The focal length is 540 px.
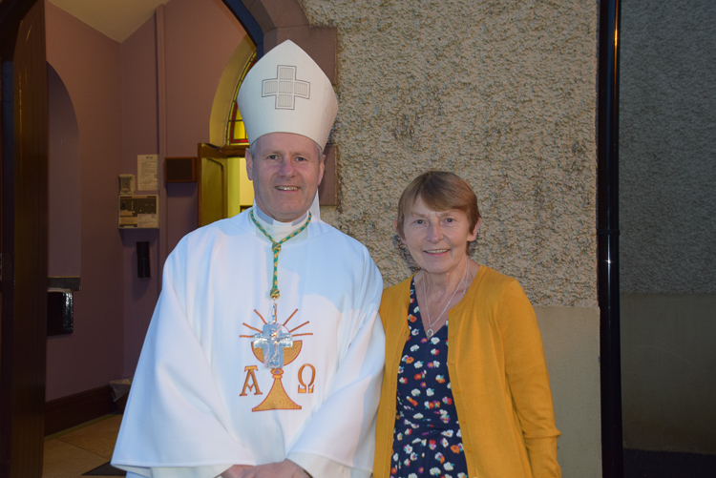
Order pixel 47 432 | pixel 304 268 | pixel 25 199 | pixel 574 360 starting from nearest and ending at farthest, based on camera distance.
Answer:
pixel 304 268 → pixel 574 360 → pixel 25 199 → pixel 47 432

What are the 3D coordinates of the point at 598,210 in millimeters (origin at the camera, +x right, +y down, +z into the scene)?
(1044, -124, 2346)

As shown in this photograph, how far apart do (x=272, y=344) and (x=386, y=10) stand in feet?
5.35

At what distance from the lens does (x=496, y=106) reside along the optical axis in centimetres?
239

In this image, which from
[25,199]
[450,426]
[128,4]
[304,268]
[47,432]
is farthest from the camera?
[128,4]

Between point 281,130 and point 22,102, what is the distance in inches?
99.6

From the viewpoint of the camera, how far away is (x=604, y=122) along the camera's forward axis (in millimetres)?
2314

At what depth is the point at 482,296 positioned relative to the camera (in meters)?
1.57

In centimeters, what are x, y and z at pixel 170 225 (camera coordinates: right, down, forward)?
(-220, -16, 634)

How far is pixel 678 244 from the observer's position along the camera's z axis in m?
4.05

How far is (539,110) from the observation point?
237 cm

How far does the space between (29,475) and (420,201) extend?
345 cm

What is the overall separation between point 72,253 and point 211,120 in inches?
83.2

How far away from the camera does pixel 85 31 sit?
5785 mm

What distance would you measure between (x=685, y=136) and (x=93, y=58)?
5804 millimetres

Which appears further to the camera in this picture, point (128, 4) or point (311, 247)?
point (128, 4)

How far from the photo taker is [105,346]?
600cm

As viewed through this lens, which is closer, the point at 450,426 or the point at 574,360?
the point at 450,426

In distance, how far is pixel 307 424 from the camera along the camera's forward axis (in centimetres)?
165

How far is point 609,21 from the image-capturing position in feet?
7.54

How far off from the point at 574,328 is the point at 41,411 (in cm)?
344

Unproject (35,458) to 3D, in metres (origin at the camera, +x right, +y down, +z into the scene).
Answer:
(-2.15, 1.47, 3.61)
